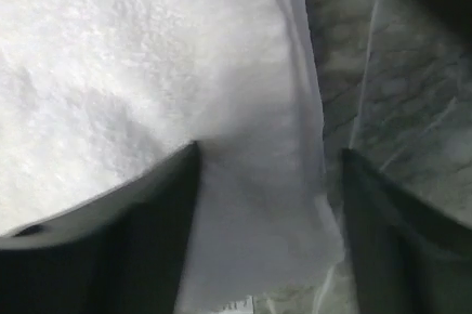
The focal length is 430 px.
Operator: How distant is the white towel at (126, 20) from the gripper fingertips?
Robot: About 6.5 centimetres.
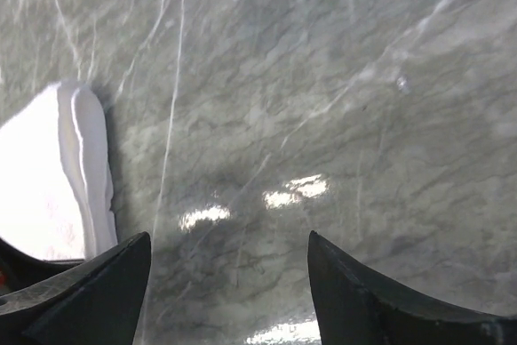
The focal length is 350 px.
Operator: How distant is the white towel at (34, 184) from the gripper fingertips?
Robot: About 24.3 centimetres.
